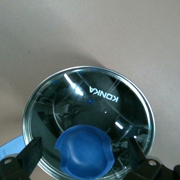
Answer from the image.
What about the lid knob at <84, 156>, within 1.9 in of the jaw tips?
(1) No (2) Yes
(2) Yes
